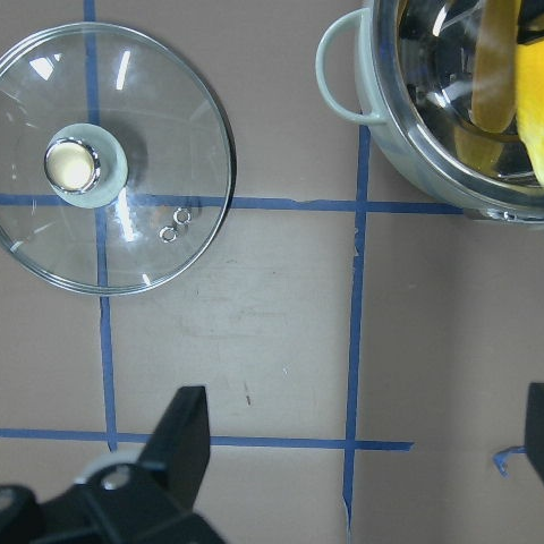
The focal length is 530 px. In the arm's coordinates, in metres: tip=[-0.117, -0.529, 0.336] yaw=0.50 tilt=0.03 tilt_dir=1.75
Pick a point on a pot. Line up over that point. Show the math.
Pot: at (417, 61)
Spot straight below the gripper: (345, 246)
Gap right in the picture: about 0.058 m
Gap up in the picture: about 0.155 m
Picture right, in the arm's axes = (cos(yaw), sin(yaw)) = (cos(0.50), sin(0.50)) = (0.878, 0.479)
Picture up, in the arm's axes = (-sin(yaw), cos(yaw)) = (-0.479, 0.878)
Move = gap right * picture right + gap up * picture up = 0.058 * (0.878, 0.479) + 0.155 * (-0.479, 0.878) = (-0.023, 0.164) m
Target = tip + move = (-0.117, -0.529) + (-0.023, 0.164) = (-0.140, -0.365) m
Length of the move = sqrt((-0.023)^2 + 0.164^2) = 0.166 m
Lined up already (within 0.02 m)? 0.166 >= 0.02, so no
